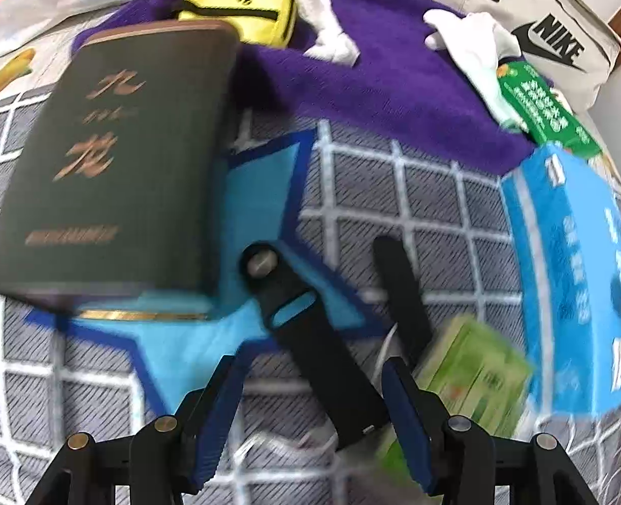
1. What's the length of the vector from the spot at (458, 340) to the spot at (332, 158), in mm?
About 108 mm.
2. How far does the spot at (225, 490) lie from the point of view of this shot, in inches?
About 3.8 in.
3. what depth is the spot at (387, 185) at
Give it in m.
About 0.164 m.
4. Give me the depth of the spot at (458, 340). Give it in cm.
About 11.5 cm.
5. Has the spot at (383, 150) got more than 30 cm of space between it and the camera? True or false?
False.
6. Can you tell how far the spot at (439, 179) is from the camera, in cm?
About 17.3 cm.
